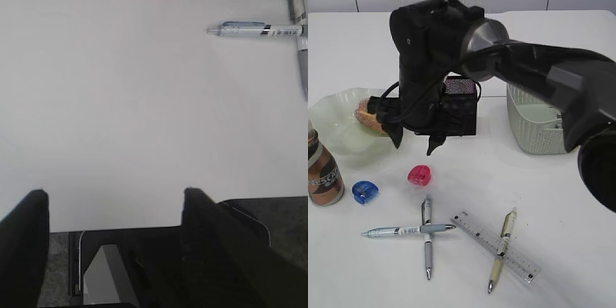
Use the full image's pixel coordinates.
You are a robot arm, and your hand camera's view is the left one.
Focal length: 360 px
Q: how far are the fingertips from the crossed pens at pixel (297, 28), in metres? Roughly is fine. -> approx. 0.34 metres
